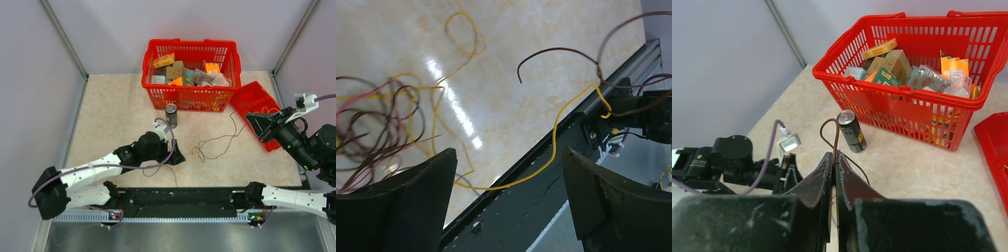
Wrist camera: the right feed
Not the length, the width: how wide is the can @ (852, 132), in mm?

53 millimeters

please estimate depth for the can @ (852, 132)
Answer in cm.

58.9 centimeters

